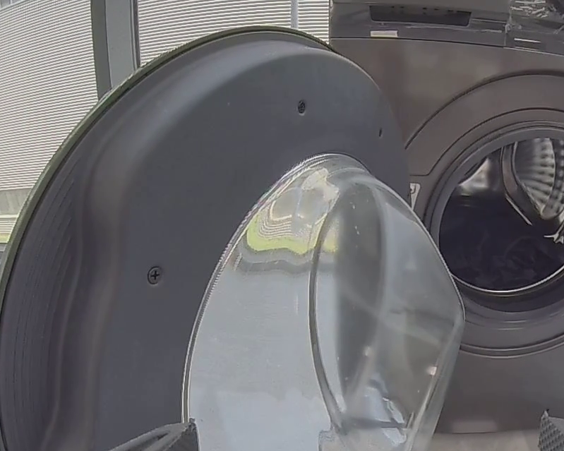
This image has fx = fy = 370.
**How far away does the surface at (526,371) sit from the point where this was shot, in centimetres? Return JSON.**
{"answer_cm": 52.4}

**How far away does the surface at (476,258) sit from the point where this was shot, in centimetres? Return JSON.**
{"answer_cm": 60.6}

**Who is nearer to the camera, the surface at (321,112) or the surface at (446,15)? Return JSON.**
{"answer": "surface at (321,112)"}

